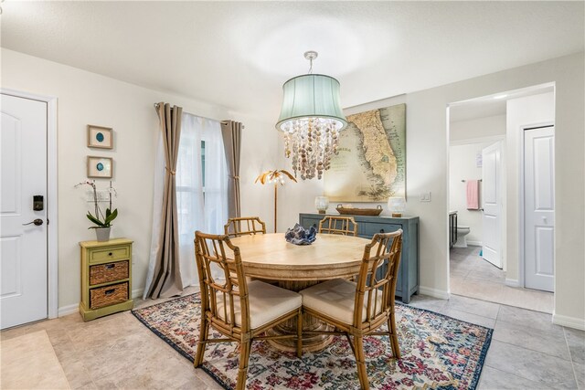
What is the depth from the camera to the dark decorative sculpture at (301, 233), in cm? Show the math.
Opposite edges: (285, 233), (317, 233)
Actual size across the line of sight ≈ 27.2 cm
Apparent size = 317 - 285 = 32 px
Focal length ≈ 260 px
Distance from the camera = focal length * actual size / apparent size = 260 * 27.2 / 32 = 221.0 cm
